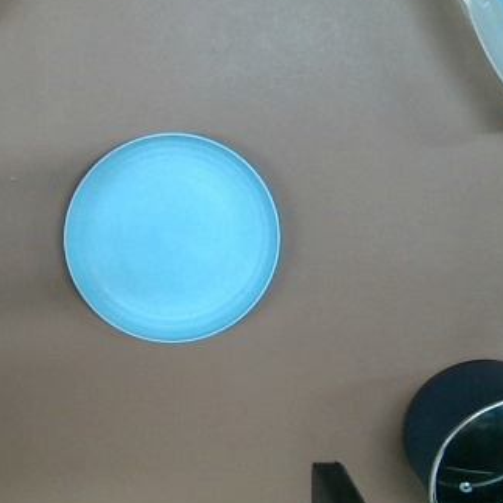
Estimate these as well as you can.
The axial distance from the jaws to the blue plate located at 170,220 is 424mm.
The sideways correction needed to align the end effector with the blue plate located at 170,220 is 9mm to the right.
